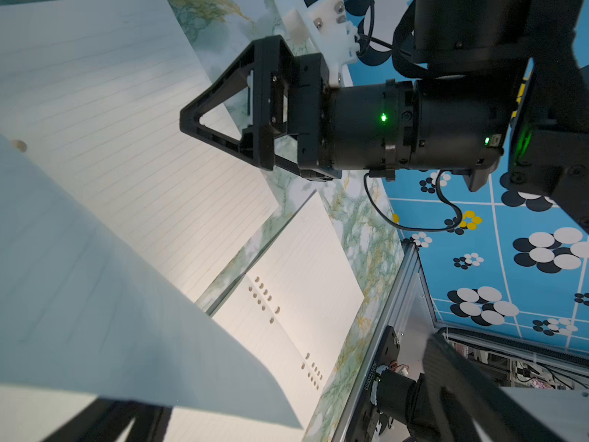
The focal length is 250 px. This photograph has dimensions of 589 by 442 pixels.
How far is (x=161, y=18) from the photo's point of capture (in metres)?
0.200

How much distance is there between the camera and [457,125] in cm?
14.0

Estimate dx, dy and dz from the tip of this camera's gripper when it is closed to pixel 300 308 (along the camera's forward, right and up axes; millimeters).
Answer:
(229, 8, -59)

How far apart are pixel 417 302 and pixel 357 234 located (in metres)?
0.346

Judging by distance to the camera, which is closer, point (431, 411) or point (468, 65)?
point (468, 65)

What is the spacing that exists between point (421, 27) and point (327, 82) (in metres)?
0.058

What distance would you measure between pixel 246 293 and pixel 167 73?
0.668 feet

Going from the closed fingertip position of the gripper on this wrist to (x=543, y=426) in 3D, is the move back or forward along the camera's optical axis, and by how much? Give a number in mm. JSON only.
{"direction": "back", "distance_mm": 38}

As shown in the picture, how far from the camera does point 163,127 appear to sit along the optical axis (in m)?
0.202

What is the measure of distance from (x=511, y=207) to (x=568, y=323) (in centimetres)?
31.0

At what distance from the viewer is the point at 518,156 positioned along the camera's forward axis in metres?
0.121

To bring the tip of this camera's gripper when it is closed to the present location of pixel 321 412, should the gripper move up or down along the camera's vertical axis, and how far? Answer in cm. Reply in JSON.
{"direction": "down", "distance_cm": 20.5}

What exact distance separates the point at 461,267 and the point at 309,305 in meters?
0.473

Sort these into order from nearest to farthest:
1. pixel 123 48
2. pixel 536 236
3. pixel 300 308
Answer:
pixel 123 48 < pixel 300 308 < pixel 536 236

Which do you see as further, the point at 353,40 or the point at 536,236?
the point at 536,236

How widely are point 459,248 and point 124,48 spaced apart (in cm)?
67.7

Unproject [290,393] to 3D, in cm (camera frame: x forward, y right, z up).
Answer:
(31.0, -0.4, -19.6)

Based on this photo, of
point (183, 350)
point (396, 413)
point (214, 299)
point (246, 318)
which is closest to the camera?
point (183, 350)

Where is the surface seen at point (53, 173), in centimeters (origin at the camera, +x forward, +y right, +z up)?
(15.6, -15.1, 2.8)

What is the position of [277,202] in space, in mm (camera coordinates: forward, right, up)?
(297, -20, 22)

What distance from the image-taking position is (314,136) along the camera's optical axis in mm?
145

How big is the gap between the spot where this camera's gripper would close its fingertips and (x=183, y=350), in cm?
5.7

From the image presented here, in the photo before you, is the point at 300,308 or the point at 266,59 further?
the point at 300,308

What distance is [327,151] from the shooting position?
0.543ft

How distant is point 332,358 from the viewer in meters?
0.375

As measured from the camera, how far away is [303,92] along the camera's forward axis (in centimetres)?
14.5

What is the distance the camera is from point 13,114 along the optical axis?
143 millimetres
